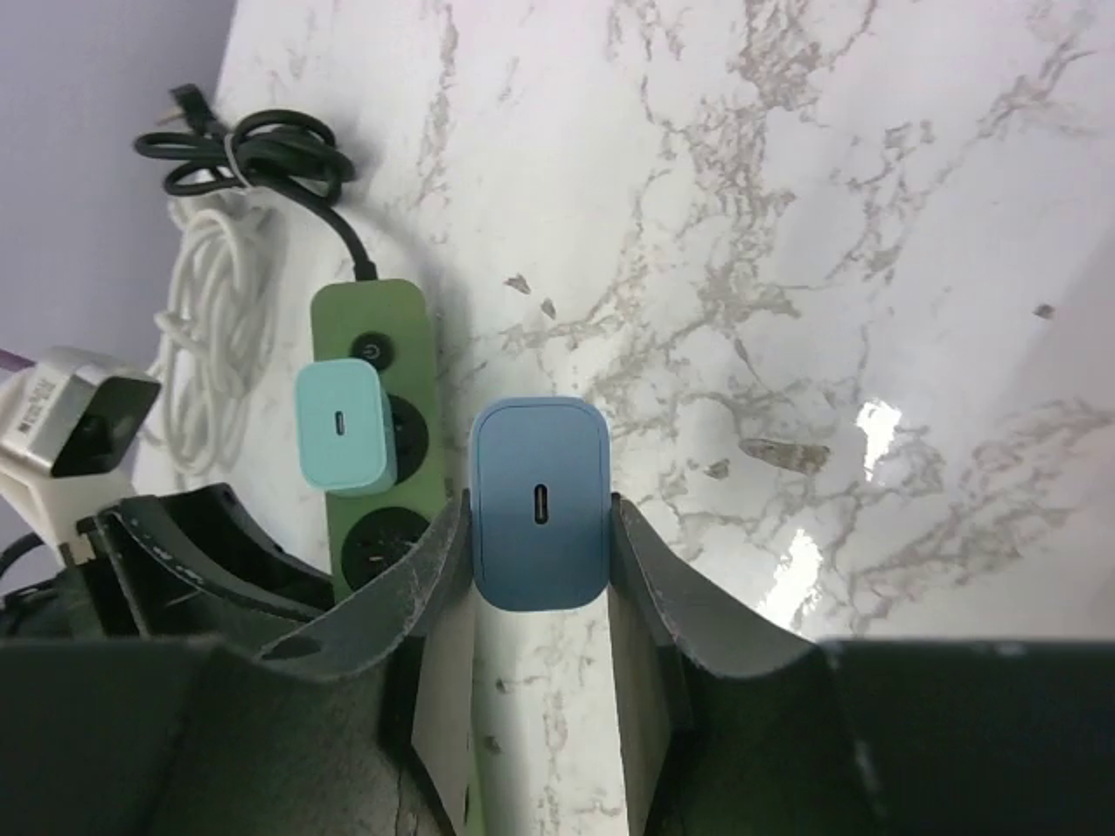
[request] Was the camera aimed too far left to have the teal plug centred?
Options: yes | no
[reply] no
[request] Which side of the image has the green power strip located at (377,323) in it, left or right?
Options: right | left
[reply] left
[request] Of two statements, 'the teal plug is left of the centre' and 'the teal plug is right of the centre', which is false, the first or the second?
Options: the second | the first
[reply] the second
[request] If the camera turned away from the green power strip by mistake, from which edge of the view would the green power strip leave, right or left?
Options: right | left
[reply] left
